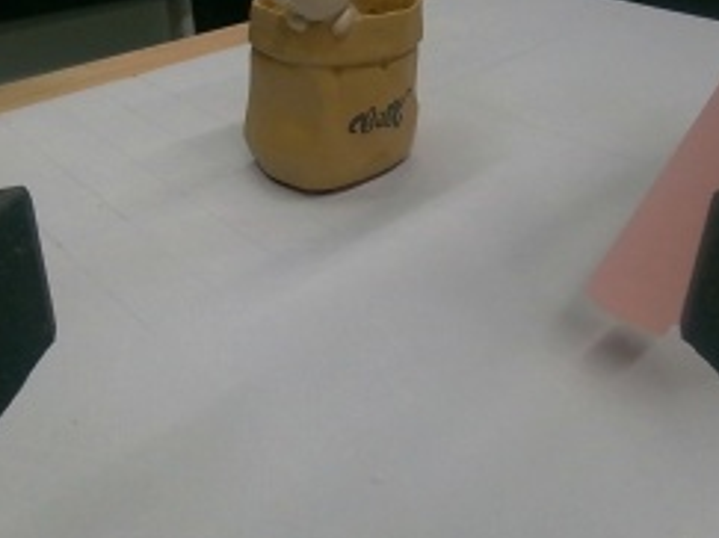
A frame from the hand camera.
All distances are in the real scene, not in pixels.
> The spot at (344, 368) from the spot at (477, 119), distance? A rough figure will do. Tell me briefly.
Best guess: 21 cm.
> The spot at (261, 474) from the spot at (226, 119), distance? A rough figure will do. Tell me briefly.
Best guess: 24 cm.
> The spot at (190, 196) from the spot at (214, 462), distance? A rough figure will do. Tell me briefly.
Best guess: 15 cm.
